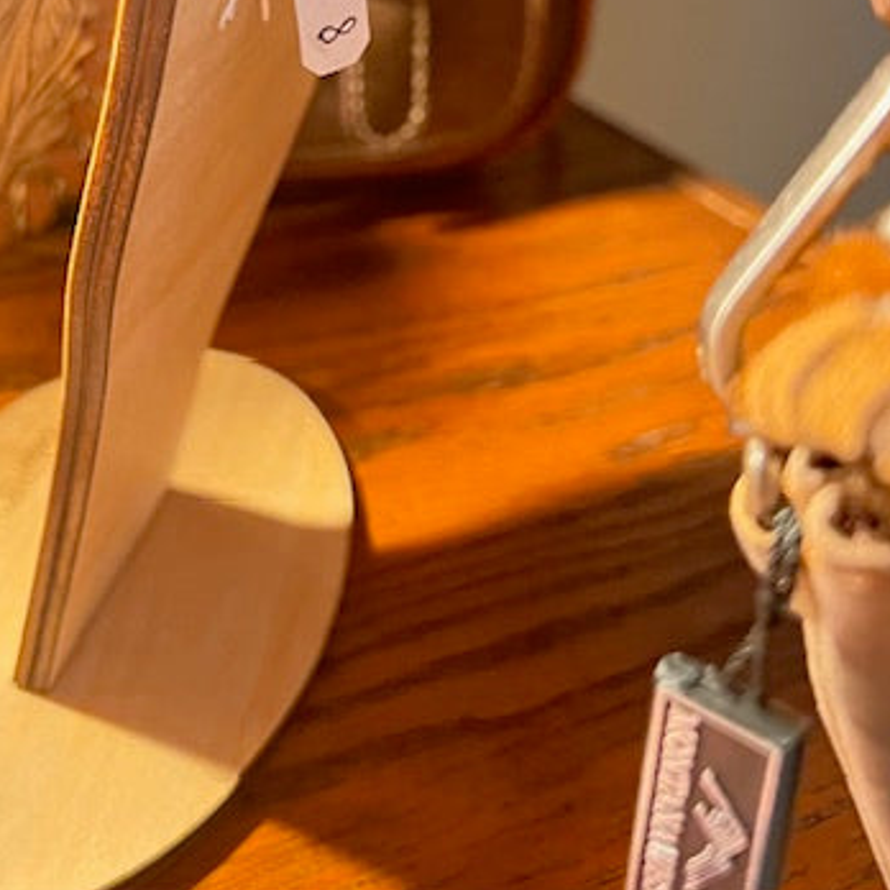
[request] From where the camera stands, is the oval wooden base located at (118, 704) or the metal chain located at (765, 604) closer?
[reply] Looks like the metal chain.
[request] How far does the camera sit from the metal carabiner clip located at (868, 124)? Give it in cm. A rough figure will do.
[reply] Approximately 28 cm.
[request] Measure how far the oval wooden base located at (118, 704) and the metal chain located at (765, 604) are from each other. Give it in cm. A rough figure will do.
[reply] It's about 11 cm.
